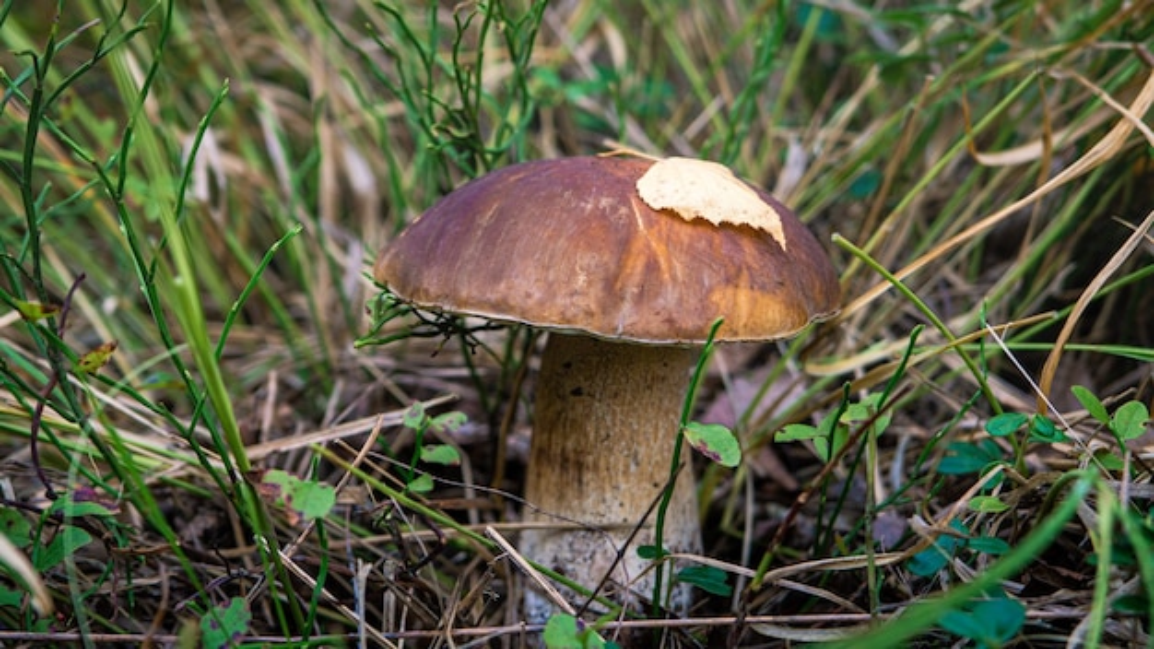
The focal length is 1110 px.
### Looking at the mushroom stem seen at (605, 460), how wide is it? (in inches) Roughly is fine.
Around 2 inches across.

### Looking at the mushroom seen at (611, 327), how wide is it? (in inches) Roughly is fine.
Around 5 inches across.

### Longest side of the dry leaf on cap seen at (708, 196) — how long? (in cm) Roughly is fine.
I make the dry leaf on cap seen at (708, 196) about 4 centimetres.

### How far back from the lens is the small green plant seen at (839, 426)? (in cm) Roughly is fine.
About 29 centimetres.

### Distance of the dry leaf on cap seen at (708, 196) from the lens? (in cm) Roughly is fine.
Looks like 28 centimetres.

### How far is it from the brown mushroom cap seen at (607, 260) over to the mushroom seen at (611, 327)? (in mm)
About 16 millimetres.

